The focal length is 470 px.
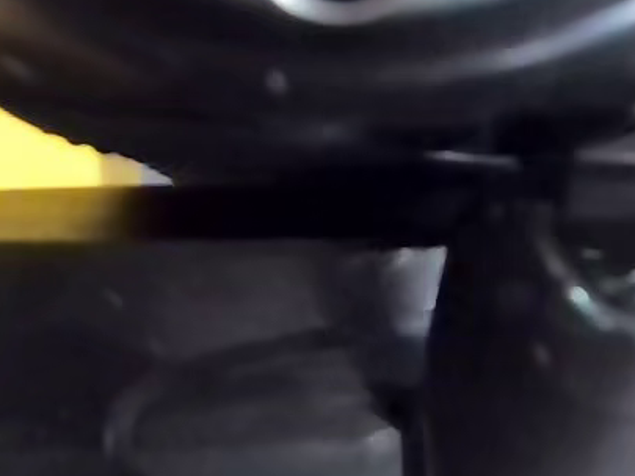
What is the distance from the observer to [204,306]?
78 millimetres

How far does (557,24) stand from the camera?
4.6 centimetres

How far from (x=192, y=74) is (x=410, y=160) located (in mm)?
29

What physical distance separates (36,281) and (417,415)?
64 millimetres

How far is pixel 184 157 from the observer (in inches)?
2.66

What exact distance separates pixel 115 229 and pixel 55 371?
29 mm

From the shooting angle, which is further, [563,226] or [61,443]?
[61,443]

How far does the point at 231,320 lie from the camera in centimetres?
8.0

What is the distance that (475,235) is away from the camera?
58mm

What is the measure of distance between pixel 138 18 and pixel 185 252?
1.34 inches

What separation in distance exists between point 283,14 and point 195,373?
63mm

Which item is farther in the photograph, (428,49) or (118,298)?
(118,298)

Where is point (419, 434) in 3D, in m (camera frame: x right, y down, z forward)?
(0.017, 0.032, 0.073)

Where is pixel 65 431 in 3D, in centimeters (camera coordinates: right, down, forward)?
(-4.7, 3.6, 8.7)

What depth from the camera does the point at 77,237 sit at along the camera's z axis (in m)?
0.07

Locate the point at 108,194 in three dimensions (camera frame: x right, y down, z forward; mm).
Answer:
(-37, -7, 86)

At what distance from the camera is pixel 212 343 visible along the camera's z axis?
0.270 feet

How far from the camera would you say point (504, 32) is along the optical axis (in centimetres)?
4.7

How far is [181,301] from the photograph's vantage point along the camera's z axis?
0.08 m

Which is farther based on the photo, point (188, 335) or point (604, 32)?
point (188, 335)
